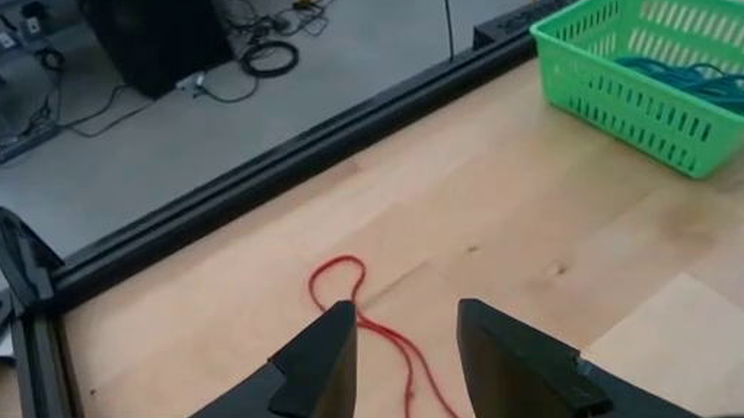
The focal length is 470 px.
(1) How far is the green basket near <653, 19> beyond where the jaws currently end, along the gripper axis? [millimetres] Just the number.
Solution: 292
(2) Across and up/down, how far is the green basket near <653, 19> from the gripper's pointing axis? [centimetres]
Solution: 20.8 to the right / 9.5 up
